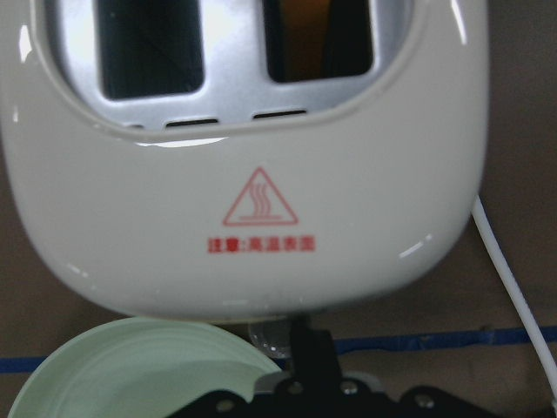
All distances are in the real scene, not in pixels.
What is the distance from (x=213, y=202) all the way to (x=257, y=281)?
22 millimetres

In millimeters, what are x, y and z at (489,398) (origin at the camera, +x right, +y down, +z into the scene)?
(125, 117, 243)

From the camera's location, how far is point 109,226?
9.8cm

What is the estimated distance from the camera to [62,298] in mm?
258

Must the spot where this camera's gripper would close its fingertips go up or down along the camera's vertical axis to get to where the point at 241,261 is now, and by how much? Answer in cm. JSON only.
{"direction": "up", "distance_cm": 4.7}

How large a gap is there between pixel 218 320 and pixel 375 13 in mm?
86

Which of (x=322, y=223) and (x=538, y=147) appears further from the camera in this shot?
(x=538, y=147)

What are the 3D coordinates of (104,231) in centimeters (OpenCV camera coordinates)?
(-4.4, 0.6, 9.9)

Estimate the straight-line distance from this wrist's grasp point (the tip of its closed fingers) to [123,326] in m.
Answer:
0.129

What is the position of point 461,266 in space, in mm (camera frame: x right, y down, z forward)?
(108, 36, 245)

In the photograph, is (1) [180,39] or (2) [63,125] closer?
(2) [63,125]

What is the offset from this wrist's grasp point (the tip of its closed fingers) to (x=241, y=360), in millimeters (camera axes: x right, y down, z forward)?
(-36, 33, 83)

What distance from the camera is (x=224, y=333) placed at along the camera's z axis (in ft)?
0.765

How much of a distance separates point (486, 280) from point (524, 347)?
46 millimetres

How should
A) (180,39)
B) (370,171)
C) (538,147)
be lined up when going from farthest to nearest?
(538,147) → (180,39) → (370,171)

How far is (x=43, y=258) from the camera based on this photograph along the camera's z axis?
105 millimetres

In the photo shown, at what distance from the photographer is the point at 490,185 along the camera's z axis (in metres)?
0.243

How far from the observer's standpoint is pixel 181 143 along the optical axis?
97 mm

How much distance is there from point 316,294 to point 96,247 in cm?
5.5

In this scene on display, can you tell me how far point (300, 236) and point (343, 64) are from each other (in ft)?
0.161

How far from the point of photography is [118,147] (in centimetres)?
9.8

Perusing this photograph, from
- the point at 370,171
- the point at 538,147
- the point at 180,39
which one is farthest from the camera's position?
the point at 538,147

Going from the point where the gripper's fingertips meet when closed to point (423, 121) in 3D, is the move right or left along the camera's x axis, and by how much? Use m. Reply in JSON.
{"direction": "right", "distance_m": 0.022}

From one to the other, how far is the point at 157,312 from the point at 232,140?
48 mm

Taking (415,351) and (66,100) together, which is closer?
(66,100)

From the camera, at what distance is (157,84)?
0.417 feet

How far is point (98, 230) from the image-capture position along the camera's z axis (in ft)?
0.324
